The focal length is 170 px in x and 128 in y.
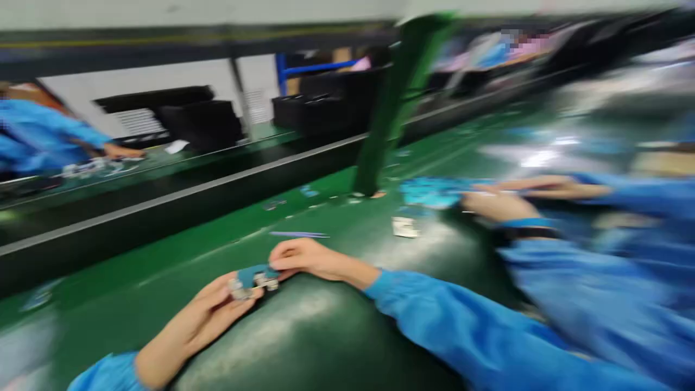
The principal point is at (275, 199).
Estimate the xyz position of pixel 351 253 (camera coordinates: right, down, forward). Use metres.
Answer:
(0.156, 0.148, 0.356)

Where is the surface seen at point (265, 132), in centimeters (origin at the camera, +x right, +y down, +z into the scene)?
(-6.6, -58.5, 115.3)

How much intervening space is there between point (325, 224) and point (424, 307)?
232 millimetres

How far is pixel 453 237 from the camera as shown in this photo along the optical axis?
36.1cm

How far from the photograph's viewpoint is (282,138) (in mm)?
1061

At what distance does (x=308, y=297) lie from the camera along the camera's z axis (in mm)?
296

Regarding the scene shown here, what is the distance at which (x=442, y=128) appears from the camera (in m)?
1.367

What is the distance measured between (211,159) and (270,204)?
577 millimetres

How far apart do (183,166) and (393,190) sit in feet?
2.994

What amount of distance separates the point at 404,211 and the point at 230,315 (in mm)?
459

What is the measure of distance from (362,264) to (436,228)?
0.243m

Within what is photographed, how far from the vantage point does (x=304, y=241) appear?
0.300 meters

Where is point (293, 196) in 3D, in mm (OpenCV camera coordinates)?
(55, -8, 511)

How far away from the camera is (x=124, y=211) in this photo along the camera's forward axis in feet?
1.963

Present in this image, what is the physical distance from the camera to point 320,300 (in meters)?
0.291

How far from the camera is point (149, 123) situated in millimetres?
1559

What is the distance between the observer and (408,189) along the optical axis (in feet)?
1.620
